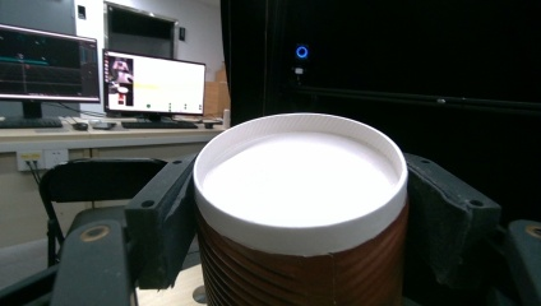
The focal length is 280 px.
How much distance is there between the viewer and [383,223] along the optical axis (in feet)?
0.226

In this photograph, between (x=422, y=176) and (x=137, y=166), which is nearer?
(x=422, y=176)

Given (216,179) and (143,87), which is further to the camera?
(143,87)

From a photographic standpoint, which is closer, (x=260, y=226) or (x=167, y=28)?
(x=260, y=226)

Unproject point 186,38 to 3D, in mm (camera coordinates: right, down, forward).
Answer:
(-1361, -1855, 4470)

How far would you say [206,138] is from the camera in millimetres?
1772

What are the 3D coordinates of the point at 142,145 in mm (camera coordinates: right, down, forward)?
(-711, -40, 1526)

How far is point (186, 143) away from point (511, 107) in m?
1.523

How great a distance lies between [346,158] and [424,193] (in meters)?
0.025

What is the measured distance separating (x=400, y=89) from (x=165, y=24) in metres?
4.109

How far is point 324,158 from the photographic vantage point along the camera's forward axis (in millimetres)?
95

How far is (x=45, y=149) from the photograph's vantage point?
121.5 centimetres

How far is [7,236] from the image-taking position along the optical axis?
122.0 cm

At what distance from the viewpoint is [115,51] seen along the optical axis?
64.64 inches

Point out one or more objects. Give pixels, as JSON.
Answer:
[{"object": "cup", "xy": [300, 185]}]

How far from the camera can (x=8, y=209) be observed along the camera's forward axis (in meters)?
1.199

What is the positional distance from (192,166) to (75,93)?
6.225 ft

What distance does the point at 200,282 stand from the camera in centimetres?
53.8
